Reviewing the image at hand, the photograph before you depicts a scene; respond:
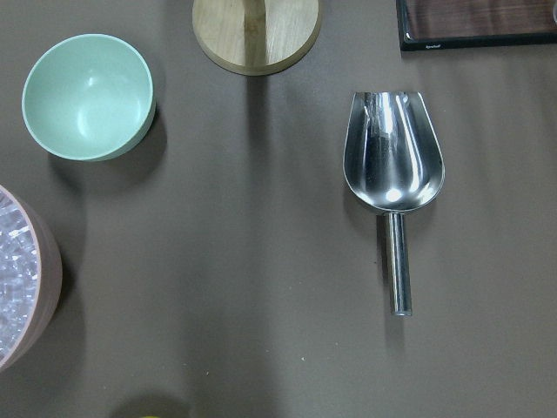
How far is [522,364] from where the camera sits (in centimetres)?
39.3

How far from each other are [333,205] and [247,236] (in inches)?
3.84

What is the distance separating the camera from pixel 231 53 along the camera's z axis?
0.454 metres

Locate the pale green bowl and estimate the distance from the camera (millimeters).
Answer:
(88, 95), 453 millimeters

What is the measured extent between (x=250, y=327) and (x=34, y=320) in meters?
0.193

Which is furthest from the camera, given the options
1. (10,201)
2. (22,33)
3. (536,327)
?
(22,33)

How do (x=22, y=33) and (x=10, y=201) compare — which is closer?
(x=10, y=201)

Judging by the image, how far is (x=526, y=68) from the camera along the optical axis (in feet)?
1.460

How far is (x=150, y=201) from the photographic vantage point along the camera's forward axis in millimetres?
440

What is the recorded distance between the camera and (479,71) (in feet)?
1.467

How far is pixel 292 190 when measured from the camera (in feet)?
1.425

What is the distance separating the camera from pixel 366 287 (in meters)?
0.413

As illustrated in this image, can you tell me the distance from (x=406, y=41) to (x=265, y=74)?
0.160m

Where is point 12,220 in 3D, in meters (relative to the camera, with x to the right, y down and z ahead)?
(-0.250, 0.012, 0.376)

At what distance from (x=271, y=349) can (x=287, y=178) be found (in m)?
0.178

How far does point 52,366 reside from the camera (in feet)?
1.361

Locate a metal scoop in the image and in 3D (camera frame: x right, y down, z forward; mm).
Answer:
[394,165], at (115, -42, 403)

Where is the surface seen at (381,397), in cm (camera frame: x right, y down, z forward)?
(10.0, 18.6, 39.5)

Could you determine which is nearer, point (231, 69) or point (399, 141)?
point (399, 141)
